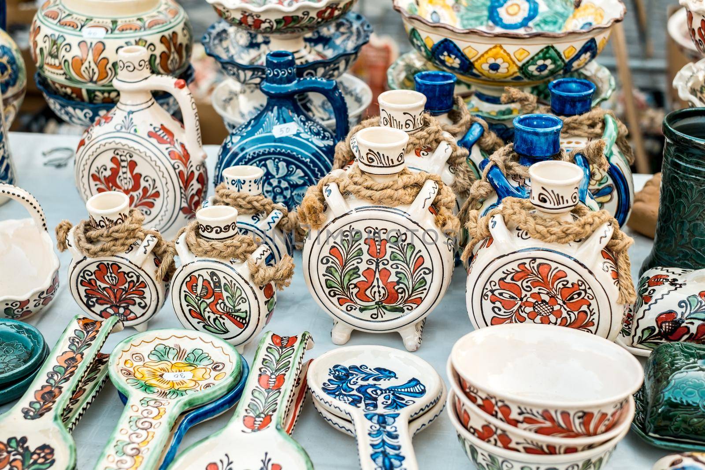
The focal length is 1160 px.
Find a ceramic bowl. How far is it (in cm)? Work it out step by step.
Position in the image: (548, 377)
Opposite edges: (450, 359), (638, 388)
Apparent size = sqrt((638 - 450)^2 + (388 - 359)^2) = 190 px
Physical size: about 14.0 cm
Distance from the camera = focal length * physical size / apparent size = 1160 * 14.0 / 190 = 85.5 cm
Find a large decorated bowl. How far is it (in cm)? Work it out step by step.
Position in the image: (311, 64)
Opposite edges: (206, 53), (366, 43)
Apparent size = sqrt((366 - 206)^2 + (53 - 43)^2) = 160 px
Physical size: about 17.1 cm
Distance from the camera = focal length * physical size / apparent size = 1160 * 17.1 / 160 = 124.0 cm
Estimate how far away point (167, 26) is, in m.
1.169
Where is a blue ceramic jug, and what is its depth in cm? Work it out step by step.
Position in the image: (287, 134)
Opposite edges: (269, 197), (292, 55)
Apparent size = sqrt((292 - 269)^2 + (197 - 55)^2) = 144 px
Physical size: about 13.2 cm
Distance from the camera = focal length * physical size / apparent size = 1160 * 13.2 / 144 = 106.3 cm
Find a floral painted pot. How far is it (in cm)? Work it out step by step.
Position in the image: (378, 251)
Opposite edges: (378, 331), (380, 128)
Apparent size = sqrt((380 - 378)^2 + (331 - 128)^2) = 203 px
Physical size: about 16.6 cm
Distance from the camera = focal length * physical size / apparent size = 1160 * 16.6 / 203 = 94.9 cm
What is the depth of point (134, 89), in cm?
107.7
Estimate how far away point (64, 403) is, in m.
0.869
